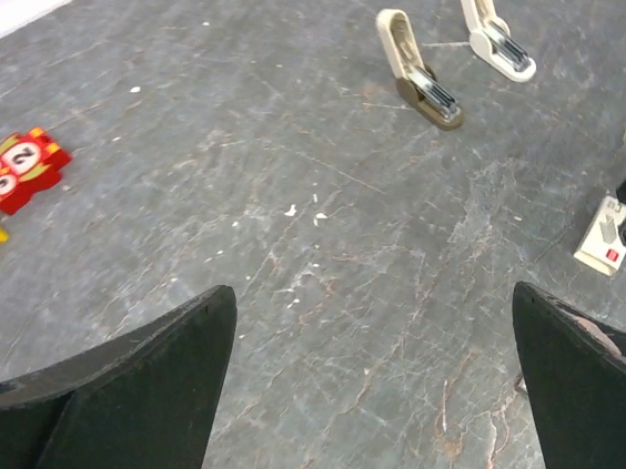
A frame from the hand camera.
[request] the spot at (x=234, y=104) further from lens than the spot at (x=537, y=460)
[reply] yep
[request] How far into the scene is the spot at (x=285, y=176), counting from the camera, in inches? Leave out the unit.
[reply] 16.2
[request] For the log: distance between the spot at (x=234, y=77) and the spot at (x=234, y=104), in inches? Leave out the unit.
[reply] 1.3
